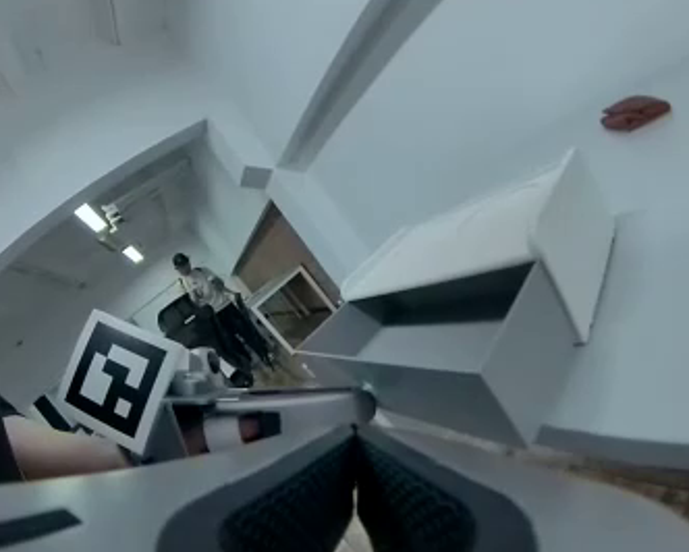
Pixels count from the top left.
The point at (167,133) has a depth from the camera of 1.9 m.
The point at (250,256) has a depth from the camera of 4.5 m.
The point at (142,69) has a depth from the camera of 1.8 m.
